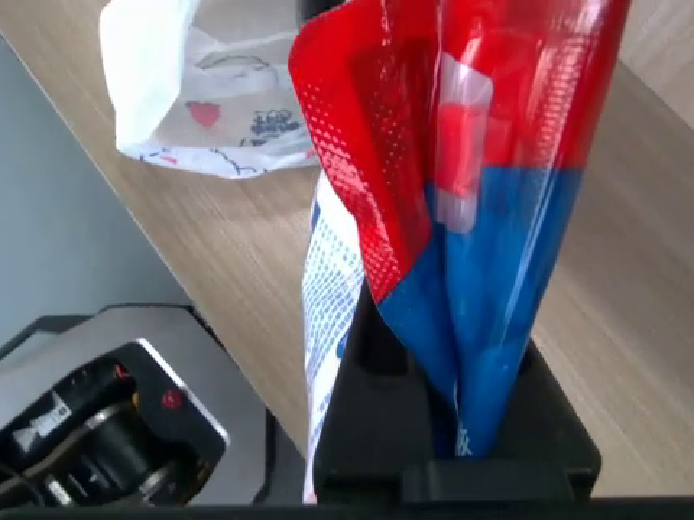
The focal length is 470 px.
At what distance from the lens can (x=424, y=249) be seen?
0.07 meters

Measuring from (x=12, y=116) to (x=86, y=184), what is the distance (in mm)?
273

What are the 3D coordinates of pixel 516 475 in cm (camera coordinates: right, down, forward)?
(2.2, 2.8, 6.0)

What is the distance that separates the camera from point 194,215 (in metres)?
0.41

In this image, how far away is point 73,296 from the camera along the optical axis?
3.726 ft

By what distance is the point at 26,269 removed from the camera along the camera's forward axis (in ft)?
3.77

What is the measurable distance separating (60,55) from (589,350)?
0.54 meters

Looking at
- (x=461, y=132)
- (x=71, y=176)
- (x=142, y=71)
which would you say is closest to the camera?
(x=461, y=132)

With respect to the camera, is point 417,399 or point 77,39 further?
point 77,39

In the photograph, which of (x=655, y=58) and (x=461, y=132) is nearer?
(x=461, y=132)

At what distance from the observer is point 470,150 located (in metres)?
0.06

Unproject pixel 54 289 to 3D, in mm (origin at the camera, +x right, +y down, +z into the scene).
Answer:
(-675, 69, 1138)

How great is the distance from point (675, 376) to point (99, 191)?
1247 millimetres

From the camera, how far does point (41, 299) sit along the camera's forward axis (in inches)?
44.51

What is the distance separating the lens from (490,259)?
61mm

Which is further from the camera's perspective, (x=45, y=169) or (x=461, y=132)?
(x=45, y=169)

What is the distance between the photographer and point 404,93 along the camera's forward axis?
6.1 cm

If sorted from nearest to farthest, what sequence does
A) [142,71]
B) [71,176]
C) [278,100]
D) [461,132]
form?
[461,132], [142,71], [278,100], [71,176]

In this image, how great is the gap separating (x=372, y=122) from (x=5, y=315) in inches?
51.87

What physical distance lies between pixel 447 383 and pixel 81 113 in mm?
461

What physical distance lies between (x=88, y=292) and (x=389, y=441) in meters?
1.23

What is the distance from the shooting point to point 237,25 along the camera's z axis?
469 mm

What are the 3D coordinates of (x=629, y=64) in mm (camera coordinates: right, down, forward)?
(284, -197, 453)
